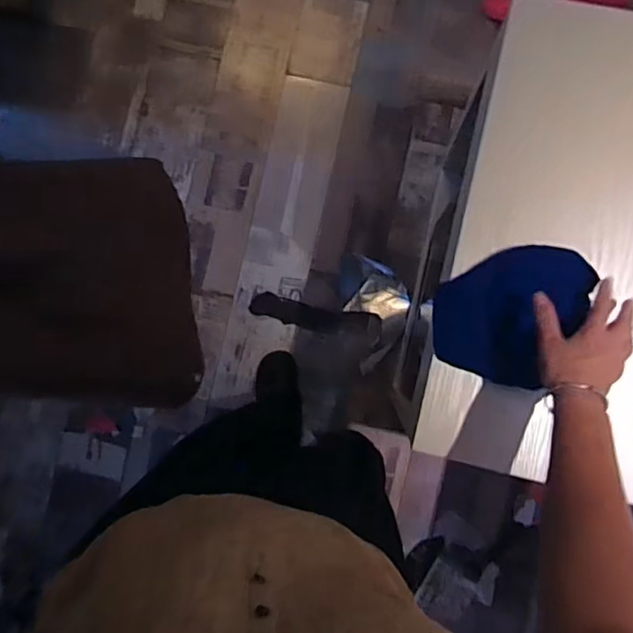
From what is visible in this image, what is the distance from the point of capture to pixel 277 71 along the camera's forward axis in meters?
1.403

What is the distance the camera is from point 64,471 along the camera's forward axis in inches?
54.59

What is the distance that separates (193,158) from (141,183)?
0.458ft

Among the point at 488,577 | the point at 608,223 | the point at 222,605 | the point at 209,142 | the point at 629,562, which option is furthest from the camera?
the point at 209,142

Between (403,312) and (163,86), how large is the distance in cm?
80.4

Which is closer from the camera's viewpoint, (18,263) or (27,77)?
(18,263)

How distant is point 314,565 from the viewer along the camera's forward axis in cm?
37.5

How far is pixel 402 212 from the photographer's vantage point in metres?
1.361

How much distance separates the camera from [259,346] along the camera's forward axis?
4.483ft

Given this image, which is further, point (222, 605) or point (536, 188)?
point (536, 188)

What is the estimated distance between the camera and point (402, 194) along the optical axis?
4.485 feet

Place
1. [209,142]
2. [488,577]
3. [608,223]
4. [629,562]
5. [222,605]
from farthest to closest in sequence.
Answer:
1. [209,142]
2. [488,577]
3. [608,223]
4. [629,562]
5. [222,605]

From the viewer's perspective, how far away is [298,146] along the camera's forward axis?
140.6 cm

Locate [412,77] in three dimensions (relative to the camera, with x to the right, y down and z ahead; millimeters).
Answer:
(230, -575, 1370)

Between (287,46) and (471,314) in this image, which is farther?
(287,46)

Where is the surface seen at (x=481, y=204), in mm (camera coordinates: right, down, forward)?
(200, -135, 691)

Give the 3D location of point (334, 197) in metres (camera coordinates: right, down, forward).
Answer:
(0.044, -0.290, 1.383)

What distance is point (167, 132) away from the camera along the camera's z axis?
1.392m

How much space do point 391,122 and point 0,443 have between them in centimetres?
120.0

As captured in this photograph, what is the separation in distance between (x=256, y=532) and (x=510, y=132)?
1.781 ft

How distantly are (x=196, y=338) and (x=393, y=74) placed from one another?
0.796m

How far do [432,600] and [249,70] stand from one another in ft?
4.347

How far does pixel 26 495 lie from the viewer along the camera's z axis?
135.9 cm
